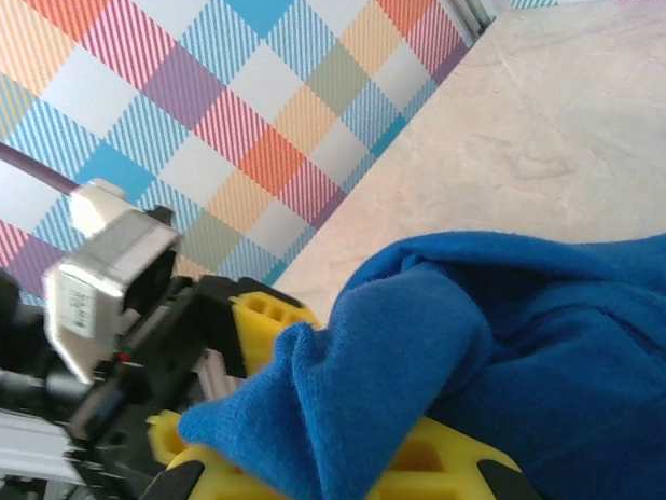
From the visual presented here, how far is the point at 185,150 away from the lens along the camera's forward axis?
0.65 m

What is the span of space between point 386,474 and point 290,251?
73.8 cm

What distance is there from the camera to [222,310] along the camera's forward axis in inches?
8.89

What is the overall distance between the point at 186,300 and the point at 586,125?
46.0 centimetres

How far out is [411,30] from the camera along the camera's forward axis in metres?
0.72

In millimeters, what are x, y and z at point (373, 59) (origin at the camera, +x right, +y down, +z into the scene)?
(68, -320, 714)

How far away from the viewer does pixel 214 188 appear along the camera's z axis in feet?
2.25

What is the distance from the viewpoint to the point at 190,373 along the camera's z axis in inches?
8.72

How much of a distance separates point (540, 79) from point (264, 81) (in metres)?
0.39

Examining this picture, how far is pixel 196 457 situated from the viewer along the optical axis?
64 millimetres

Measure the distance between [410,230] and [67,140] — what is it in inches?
19.02

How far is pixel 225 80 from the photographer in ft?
2.07

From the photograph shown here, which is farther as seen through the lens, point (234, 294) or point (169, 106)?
point (169, 106)

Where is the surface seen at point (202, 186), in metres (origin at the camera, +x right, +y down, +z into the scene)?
(-0.209, -0.101, 0.677)

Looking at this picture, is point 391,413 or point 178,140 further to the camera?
point 178,140

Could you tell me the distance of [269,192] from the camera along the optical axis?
72.9 cm

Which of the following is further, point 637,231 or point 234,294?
point 637,231
